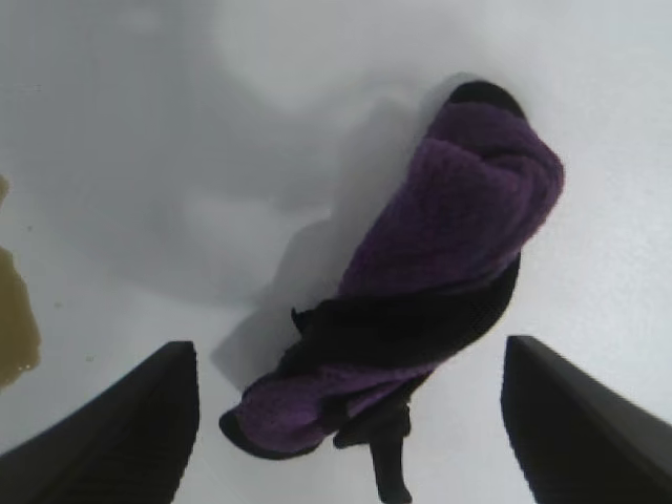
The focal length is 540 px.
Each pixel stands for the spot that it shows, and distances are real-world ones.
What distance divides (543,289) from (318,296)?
7.2 centimetres

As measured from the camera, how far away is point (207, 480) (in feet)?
0.668

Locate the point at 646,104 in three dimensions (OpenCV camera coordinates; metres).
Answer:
(0.086, -0.038, 0.153)

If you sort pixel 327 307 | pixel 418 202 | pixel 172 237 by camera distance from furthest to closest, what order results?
1. pixel 172 237
2. pixel 327 307
3. pixel 418 202

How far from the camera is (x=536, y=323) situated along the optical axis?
0.172 meters

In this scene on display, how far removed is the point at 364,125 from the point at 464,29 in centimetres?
3.9

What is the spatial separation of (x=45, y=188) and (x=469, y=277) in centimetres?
14.3

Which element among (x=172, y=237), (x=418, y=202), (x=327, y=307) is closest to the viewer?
(x=418, y=202)

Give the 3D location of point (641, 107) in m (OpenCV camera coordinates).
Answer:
(0.085, -0.037, 0.153)

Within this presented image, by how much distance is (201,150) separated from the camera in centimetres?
17.4

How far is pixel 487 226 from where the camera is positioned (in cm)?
12.9

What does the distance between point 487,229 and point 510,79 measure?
0.052m

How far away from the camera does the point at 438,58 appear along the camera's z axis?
157 millimetres

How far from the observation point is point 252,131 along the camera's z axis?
0.170 m

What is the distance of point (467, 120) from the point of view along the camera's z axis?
0.141m

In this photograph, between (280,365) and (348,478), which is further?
(348,478)

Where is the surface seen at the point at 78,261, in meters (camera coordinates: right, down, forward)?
(-0.091, 0.008, 0.189)

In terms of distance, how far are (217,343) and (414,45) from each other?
118 millimetres

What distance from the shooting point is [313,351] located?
148 mm

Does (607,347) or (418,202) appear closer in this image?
(418,202)

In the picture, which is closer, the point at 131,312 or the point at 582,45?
the point at 582,45

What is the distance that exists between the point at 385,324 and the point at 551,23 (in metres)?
0.095

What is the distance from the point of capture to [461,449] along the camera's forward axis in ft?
0.611
